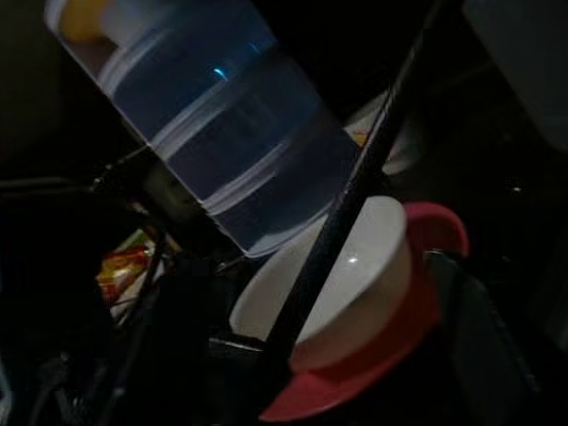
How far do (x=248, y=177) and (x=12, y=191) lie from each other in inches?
14.42

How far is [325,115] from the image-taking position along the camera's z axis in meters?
0.506

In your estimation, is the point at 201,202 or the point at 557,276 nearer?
the point at 557,276

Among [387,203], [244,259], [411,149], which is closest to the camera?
[387,203]

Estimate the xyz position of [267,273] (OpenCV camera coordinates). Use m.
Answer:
(-0.015, 0.052, 0.367)

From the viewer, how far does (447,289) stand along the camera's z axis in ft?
0.320

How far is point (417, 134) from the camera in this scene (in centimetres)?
50.3

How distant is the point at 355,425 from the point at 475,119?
373 mm

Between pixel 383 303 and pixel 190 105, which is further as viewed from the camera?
pixel 190 105

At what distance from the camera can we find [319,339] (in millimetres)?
239

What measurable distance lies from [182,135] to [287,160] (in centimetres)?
13.6

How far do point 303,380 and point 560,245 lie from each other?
18.3cm

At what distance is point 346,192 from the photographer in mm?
107

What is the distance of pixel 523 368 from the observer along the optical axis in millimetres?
67

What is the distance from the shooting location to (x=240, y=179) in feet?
1.753

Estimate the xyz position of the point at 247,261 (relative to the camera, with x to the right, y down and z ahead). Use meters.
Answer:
(-0.053, 0.070, 0.606)

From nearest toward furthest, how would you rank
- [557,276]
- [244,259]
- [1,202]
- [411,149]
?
[1,202], [557,276], [411,149], [244,259]

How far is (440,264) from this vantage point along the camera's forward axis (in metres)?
0.100

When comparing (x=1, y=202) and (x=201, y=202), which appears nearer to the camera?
(x=1, y=202)

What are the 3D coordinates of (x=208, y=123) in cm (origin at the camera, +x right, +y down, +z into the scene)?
(-9.4, -11.2, 51.5)

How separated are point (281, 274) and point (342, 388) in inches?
5.68

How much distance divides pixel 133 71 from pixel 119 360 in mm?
494

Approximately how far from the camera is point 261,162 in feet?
1.723
